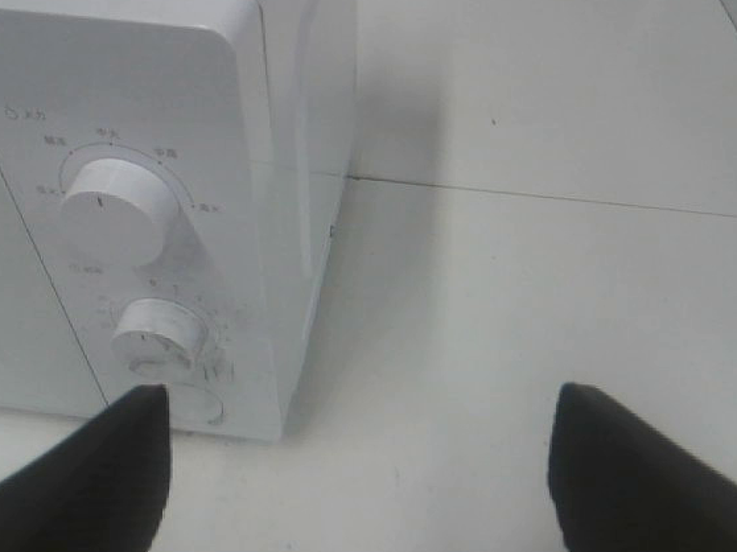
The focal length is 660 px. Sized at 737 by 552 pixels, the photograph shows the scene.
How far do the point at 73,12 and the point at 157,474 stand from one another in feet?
0.476

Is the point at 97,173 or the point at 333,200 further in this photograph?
the point at 333,200

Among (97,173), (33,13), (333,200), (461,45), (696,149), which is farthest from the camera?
(461,45)

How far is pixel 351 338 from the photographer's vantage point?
43.2 centimetres

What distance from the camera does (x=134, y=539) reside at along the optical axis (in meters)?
0.102

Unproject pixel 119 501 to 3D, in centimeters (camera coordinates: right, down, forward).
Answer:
(-3.6, 3.2, 9.6)

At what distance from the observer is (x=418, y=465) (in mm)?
374

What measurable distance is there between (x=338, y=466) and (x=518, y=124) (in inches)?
14.56

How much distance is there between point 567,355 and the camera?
430 mm

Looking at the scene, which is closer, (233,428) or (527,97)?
(233,428)

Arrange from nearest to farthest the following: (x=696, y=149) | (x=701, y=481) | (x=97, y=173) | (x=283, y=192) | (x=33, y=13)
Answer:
(x=701, y=481) → (x=33, y=13) → (x=97, y=173) → (x=283, y=192) → (x=696, y=149)

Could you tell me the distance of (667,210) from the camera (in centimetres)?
53.0

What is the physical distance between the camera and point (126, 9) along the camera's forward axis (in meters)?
0.194

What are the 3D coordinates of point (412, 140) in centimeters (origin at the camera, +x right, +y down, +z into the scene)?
(3.9, -12.0, 58.1)

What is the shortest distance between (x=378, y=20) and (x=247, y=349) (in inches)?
21.17

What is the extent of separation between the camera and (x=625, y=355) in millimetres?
434

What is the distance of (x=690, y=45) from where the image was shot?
72.0 centimetres

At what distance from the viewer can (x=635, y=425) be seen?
0.336 ft

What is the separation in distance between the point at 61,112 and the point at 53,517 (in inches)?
6.84

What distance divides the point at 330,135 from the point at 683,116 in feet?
1.283

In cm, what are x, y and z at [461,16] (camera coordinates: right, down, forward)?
(10.5, -29.2, 74.2)

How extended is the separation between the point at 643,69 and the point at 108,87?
614mm
